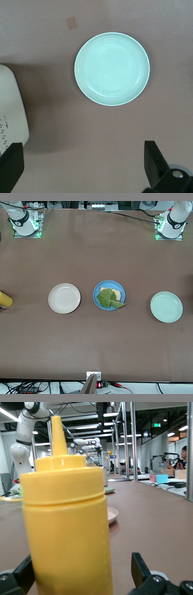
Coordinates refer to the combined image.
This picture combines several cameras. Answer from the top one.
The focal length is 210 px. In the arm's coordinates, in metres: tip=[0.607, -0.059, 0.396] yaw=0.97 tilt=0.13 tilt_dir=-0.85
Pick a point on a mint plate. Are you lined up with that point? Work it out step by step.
Mint plate: at (112, 69)
Where the gripper would land: (99, 59)
Error right in the image ≈ 0.034 m
Error up in the image ≈ -0.027 m
Image right, in the arm's axes = (cos(yaw), sin(yaw)) = (cos(0.97), sin(0.97)) = (0.565, 0.825)
Image up, in the arm's axes = (-sin(yaw), cos(yaw)) = (-0.825, 0.565)
Move = error right × image right + error up × image up = 0.034 × (0.565, 0.825) + (-0.027) × (-0.825, 0.565) = (0.041, 0.013) m
Target = tip + move = (0.607, -0.059) + (0.041, 0.013) = (0.648, -0.046) m
Distance to move = √(0.041² + 0.013²) = 0.043 m
Lined up (within 0.02 m)? 0.043 ≥ 0.02, so no
